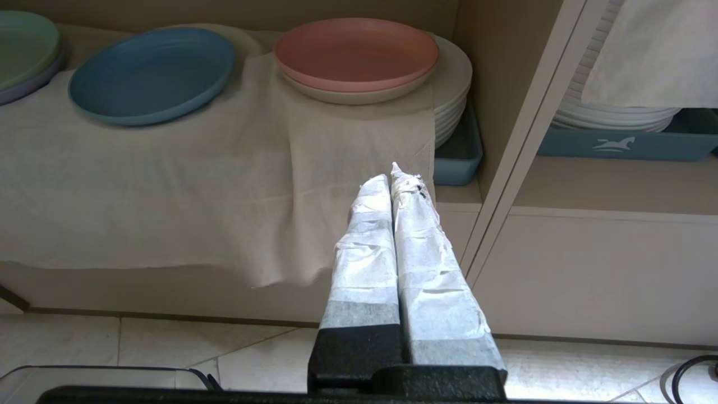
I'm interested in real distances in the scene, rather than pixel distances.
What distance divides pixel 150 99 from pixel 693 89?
23.48 inches

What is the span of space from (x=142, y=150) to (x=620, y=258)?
592 mm

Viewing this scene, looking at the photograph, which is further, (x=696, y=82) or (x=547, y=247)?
(x=547, y=247)

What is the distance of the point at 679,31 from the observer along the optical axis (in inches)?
12.90

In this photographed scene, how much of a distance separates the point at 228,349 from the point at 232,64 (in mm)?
524

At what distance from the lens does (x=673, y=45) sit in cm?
33.6

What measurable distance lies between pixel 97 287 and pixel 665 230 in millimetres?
840

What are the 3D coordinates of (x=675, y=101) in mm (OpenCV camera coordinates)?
(331, -109, 378)

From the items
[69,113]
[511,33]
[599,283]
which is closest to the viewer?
[511,33]

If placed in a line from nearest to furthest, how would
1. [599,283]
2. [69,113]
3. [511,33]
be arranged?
[511,33] < [69,113] < [599,283]

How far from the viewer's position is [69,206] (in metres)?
0.43

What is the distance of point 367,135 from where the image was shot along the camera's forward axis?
364 mm

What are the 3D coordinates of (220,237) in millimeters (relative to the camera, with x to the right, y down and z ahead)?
(-169, 40, 432)

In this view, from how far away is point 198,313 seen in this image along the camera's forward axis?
681mm

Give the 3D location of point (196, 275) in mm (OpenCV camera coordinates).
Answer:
(-256, 111, 557)

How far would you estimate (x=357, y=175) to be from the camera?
381mm

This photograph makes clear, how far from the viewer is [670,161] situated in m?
0.44

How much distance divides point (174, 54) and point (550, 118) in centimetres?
47.5

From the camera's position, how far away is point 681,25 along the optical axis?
32.4cm

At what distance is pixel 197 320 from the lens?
2.342 ft

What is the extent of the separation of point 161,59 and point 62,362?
23.88 inches

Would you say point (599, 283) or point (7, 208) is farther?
point (599, 283)

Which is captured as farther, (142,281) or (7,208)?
(142,281)
